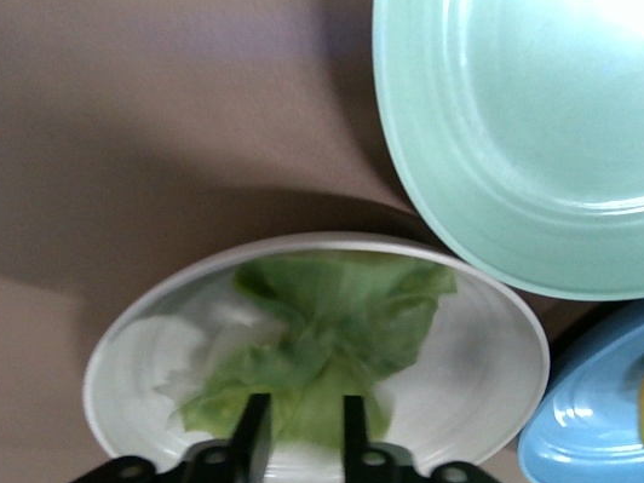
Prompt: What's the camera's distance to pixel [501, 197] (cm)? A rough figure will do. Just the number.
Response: 15

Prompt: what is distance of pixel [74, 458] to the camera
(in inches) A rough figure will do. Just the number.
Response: 10

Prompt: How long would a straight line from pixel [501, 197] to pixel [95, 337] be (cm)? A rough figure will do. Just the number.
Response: 17

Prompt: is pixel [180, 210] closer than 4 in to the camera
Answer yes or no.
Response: no

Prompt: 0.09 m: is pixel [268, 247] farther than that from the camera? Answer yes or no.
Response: yes

